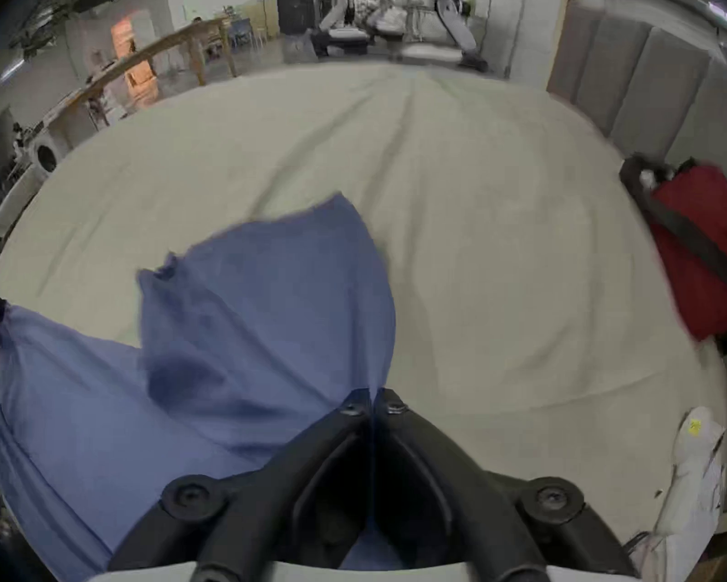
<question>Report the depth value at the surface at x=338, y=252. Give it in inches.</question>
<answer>8.6in</answer>
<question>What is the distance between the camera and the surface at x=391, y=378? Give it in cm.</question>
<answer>15.6cm</answer>
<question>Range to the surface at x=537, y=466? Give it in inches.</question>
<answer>4.3in</answer>
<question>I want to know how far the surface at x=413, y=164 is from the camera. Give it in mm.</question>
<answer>237mm</answer>
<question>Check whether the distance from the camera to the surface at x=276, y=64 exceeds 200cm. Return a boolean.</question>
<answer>True</answer>
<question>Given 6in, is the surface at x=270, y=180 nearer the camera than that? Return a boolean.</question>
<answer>False</answer>
